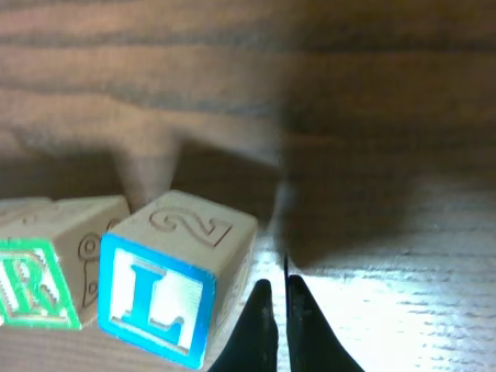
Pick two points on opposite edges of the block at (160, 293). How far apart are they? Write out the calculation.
True size ~ 4.1 cm
Endpoints: (139, 345), (199, 198)
Size in pixels = sqrt((199 - 139)**2 + (345 - 198)**2) = 159 px
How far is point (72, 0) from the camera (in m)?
0.100
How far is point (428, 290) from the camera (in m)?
0.096
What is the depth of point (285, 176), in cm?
9.8
